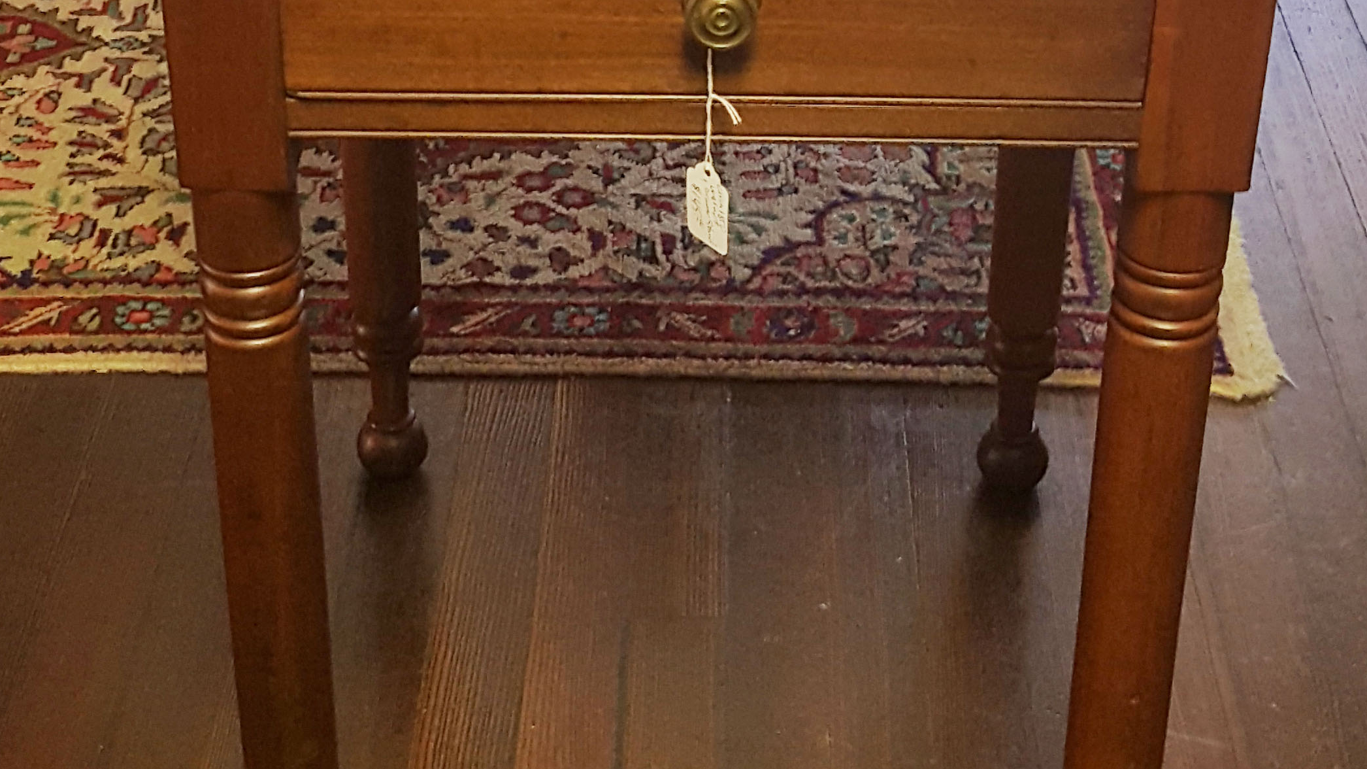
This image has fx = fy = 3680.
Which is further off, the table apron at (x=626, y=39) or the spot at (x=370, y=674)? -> The spot at (x=370, y=674) is the more distant one.
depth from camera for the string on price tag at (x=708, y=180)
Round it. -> 1.7 m, roughly.
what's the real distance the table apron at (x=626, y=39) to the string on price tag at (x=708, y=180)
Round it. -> roughly 0.1 m
